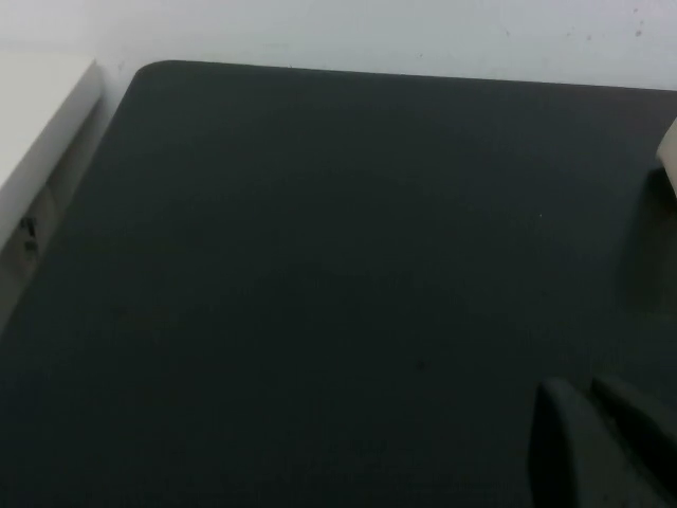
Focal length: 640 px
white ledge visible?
yes
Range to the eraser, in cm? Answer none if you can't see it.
none
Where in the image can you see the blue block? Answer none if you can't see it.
none
